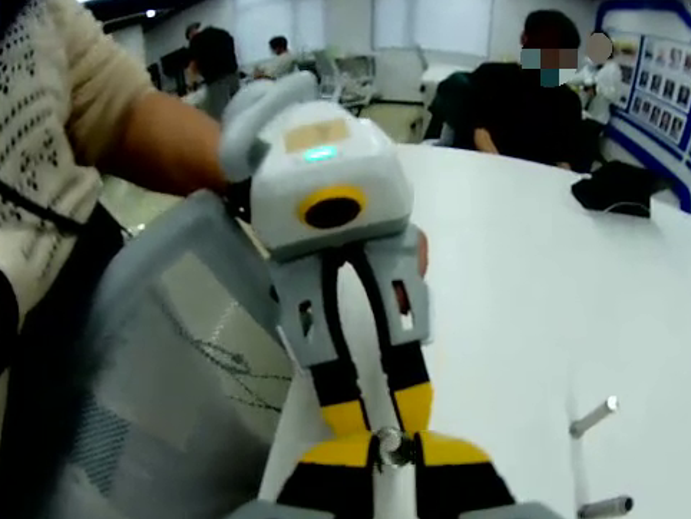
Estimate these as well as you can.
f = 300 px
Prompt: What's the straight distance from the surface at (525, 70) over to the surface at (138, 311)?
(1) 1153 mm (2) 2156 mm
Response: 1

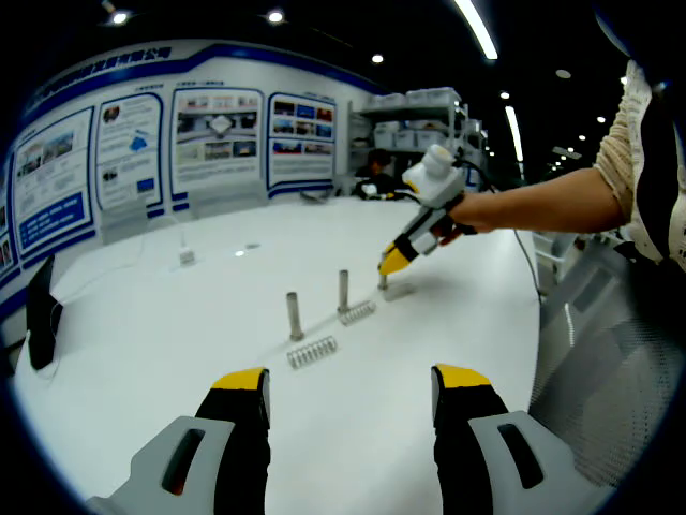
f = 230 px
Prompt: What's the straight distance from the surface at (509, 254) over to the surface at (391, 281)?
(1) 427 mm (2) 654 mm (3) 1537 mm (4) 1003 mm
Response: 1

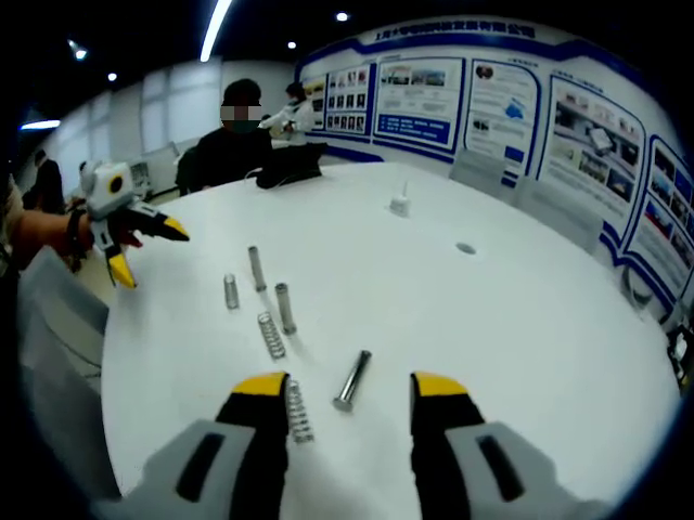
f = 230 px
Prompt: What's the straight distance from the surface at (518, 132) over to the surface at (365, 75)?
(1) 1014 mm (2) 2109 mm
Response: 2

